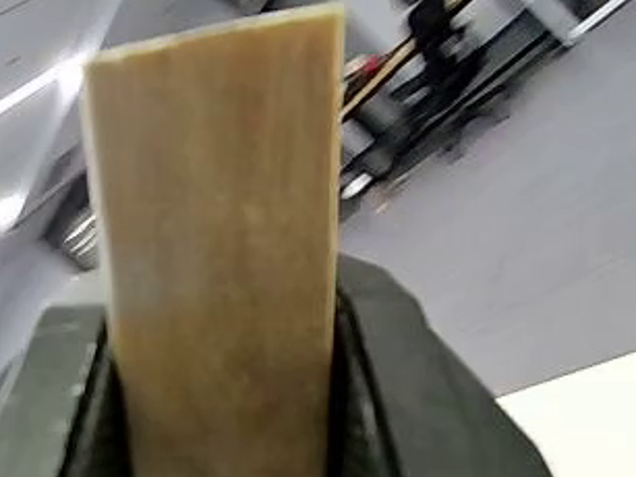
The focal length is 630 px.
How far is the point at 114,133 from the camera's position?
0.06 m

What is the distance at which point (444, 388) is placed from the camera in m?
0.07

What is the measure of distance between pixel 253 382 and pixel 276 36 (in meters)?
0.04

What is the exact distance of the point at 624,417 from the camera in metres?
0.53

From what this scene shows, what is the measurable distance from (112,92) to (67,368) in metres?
0.03

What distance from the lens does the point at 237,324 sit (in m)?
0.07

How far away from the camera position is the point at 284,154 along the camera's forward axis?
0.212 feet

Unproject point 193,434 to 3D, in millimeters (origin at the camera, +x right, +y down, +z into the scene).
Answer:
(-15, 23, 74)

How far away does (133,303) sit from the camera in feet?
0.23

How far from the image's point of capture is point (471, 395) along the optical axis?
0.07 meters

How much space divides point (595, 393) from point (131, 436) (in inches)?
22.35

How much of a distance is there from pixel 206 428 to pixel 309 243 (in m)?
0.03

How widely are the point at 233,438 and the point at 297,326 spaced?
0.02m

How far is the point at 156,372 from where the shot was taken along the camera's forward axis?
0.07 m

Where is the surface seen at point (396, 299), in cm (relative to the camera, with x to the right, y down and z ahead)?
(0.9, 0.7, 7.9)

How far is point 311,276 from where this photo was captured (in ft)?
0.23

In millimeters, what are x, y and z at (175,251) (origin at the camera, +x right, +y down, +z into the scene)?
(-15, 2, 66)
